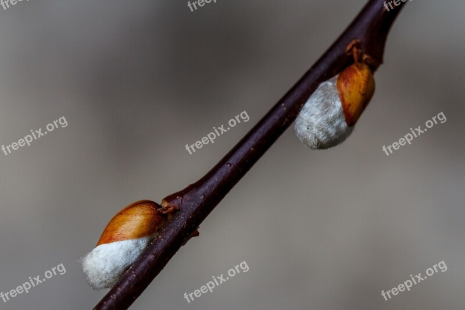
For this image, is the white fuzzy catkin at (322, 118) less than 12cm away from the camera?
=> Yes.
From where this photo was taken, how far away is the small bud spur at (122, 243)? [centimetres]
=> 7.2cm.
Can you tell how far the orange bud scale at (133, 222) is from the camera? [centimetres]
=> 7.2cm.
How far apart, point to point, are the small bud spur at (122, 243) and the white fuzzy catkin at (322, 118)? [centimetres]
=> 2.5cm.
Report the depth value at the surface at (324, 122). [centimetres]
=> 7.7cm.
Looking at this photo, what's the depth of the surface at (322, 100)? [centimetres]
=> 7.6cm.
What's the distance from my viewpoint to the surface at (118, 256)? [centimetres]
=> 7.2cm.
